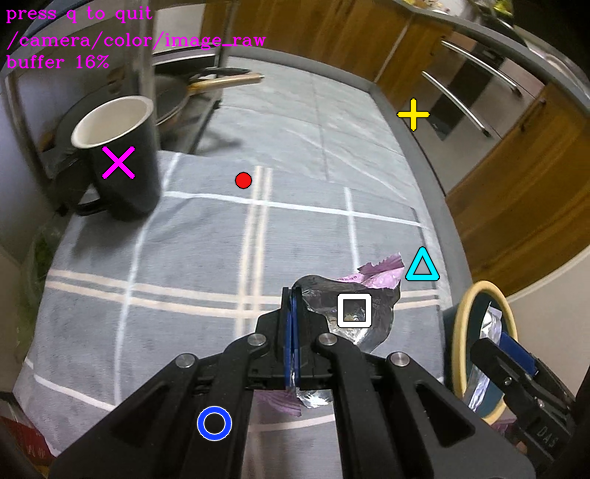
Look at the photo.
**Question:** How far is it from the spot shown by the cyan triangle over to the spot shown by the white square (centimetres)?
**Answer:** 23.1 centimetres

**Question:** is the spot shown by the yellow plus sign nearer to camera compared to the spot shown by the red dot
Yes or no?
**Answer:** no

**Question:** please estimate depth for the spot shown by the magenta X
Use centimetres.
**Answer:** 13.6 centimetres

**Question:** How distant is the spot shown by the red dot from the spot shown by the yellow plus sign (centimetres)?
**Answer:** 101.1 centimetres

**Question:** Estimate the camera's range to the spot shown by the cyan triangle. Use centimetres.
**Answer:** 29.2 centimetres

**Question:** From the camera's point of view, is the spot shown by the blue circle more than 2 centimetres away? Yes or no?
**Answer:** yes

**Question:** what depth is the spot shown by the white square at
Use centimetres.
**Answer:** 12.1 centimetres

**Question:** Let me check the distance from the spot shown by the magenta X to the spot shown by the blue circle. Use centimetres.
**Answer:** 18.9 centimetres

